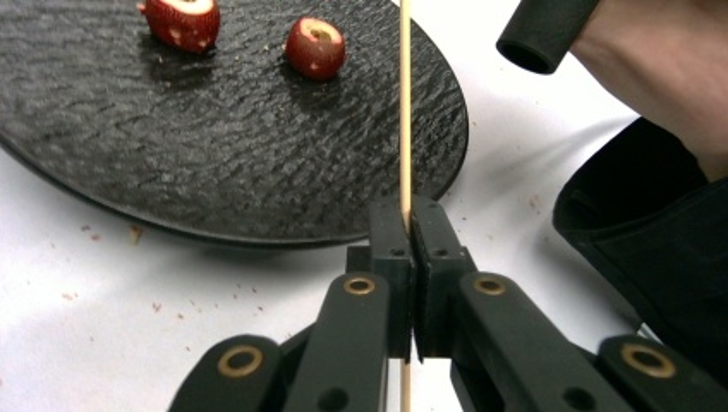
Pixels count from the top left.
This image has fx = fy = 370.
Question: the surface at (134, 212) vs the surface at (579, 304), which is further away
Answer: The surface at (579, 304).

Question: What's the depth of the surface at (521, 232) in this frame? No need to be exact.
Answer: 19 cm.

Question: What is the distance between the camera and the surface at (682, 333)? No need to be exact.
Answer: 16 cm.

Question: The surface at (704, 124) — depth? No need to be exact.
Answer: 13 cm.

